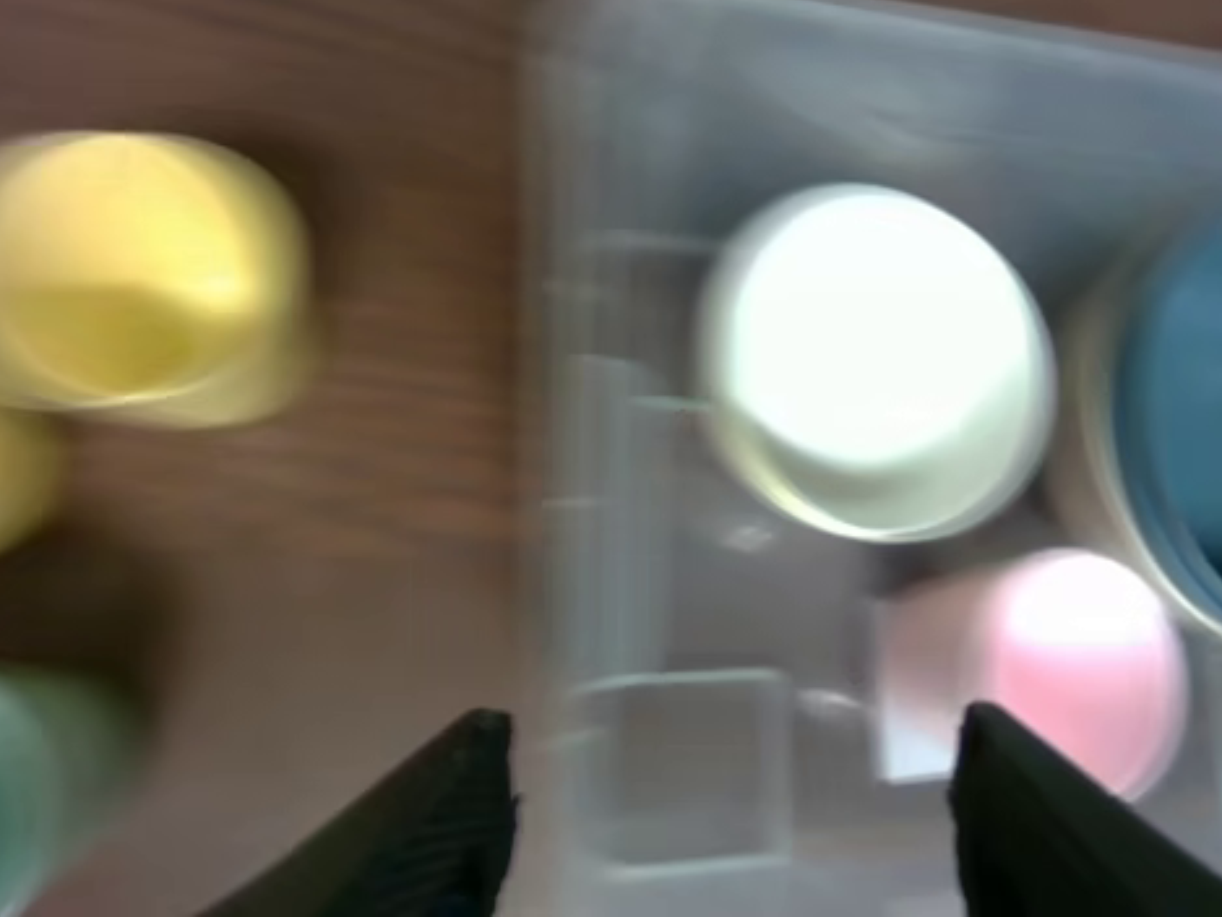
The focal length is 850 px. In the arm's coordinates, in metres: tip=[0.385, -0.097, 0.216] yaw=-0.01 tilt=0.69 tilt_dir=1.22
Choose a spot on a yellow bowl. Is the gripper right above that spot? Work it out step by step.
Yellow bowl: pixel (102, 248)
Where the gripper would land: (543, 652)
Offset right in the picture ≈ -0.138 m
Offset up in the picture ≈ 0.119 m
Picture right, in the arm's axes = (cos(yaw), sin(yaw)) = (cos(-0.01), sin(-0.01)) = (1.000, -0.010)
Picture up, in the arm's axes = (-sin(yaw), cos(yaw)) = (0.010, 1.000)
Move = offset right × picture right + offset up × picture up = -0.138 × (1.000, -0.010) + 0.119 × (0.010, 1.000) = (-0.137, 0.120) m
Goal = tip + move = (0.385, -0.097) + (-0.137, 0.120) = (0.248, 0.023) m
Distance to move = √((-0.137)² + 0.120²) = 0.182 m
Lined up (within 0.02 m)? 0.182 ≥ 0.02, so no
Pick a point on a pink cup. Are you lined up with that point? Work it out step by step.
Pink cup: pixel (1040, 634)
Where the gripper would land: (543, 652)
Offset right in the picture ≈ 0.146 m
Offset up in the picture ≈ 0.009 m
Picture right, in the arm's axes = (cos(yaw), sin(yaw)) = (cos(-0.01), sin(-0.01)) = (1.000, -0.010)
Picture up, in the arm's axes = (-sin(yaw), cos(yaw)) = (0.010, 1.000)
Move = offset right × picture right + offset up × picture up = 0.146 × (1.000, -0.010) + 0.009 × (0.010, 1.000) = (0.146, 0.008) m
Goal = tip + move = (0.385, -0.097) + (0.146, 0.008) = (0.531, -0.089) m
Distance to move = √(0.146² + 0.008²) = 0.146 m
Lined up (within 0.02 m)? 0.146 ≥ 0.02, so no
